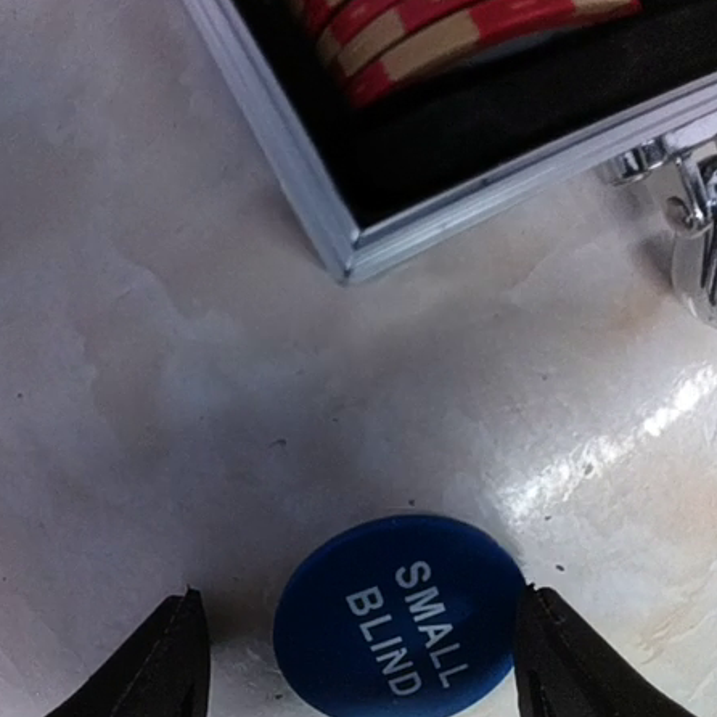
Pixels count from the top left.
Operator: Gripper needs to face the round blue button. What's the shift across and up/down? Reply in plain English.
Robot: To aim the arm at the round blue button, jog it 0.6 cm to the right and 0.0 cm up.
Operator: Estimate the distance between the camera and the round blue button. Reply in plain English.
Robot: Relative to the camera, the round blue button sits at a depth of 9.4 cm.
